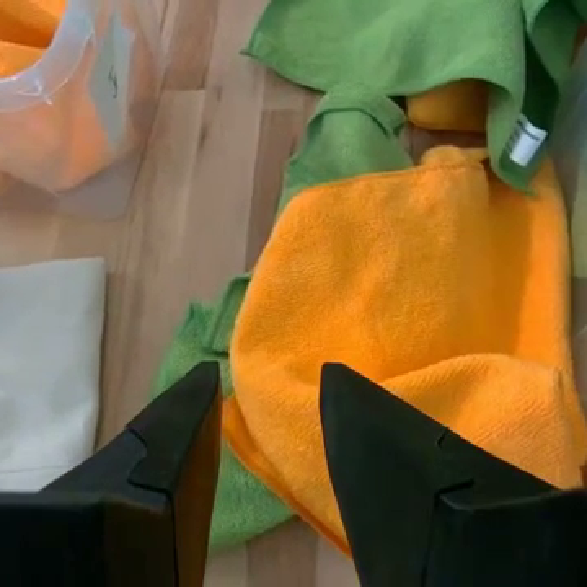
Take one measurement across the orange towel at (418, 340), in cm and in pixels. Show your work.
Physical size: about 18.4 cm
Edges: (235, 393), (566, 299)
Size in the image = sqrt((566 - 235)^2 + (393 - 299)^2) = 344 px
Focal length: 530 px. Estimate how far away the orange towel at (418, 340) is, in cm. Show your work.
Depth = focal length * physical size / size in the image = 530 * 18.4 / 344 = 28.3 cm
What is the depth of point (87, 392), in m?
0.310
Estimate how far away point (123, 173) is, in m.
0.381
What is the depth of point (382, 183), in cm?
28.5
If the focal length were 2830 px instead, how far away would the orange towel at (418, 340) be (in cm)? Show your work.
Depth = focal length * physical size / size in the image = 2830 * 18.4 / 344 = 151.4 cm
